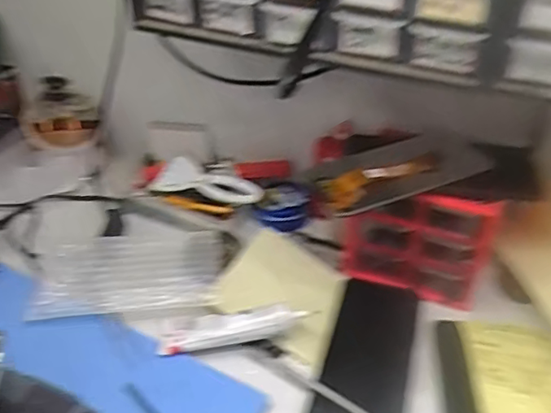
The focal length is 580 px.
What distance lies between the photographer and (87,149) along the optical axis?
69.1 cm

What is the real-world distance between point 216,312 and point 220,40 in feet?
0.772

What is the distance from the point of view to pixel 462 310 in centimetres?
54.2

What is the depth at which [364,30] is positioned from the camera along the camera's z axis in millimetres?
413

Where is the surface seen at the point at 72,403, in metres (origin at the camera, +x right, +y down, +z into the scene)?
(-0.159, 0.154, 0.456)

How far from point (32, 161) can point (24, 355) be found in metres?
0.256

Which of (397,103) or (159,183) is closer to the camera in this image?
(397,103)

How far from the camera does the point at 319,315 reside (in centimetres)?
50.5

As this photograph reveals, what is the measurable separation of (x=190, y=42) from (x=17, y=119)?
0.402 meters

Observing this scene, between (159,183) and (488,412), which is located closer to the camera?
(488,412)

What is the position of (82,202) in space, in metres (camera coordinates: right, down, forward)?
(-0.223, -0.004, 0.675)

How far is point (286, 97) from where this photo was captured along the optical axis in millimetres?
605

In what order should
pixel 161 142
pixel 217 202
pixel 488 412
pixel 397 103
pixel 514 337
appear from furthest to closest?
pixel 161 142 > pixel 217 202 > pixel 397 103 > pixel 514 337 > pixel 488 412

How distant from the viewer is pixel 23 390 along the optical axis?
468mm

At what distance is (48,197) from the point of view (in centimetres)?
67.0

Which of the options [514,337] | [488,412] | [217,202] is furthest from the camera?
[217,202]

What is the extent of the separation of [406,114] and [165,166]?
0.280 meters

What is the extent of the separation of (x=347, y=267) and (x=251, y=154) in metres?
0.190

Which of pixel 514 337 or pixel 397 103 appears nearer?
pixel 514 337

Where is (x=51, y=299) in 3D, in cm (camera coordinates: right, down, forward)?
(-20.2, 8.4, 52.9)

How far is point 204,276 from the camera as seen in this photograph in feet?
1.802

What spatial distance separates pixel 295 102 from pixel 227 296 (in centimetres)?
21.6

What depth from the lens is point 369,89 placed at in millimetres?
566
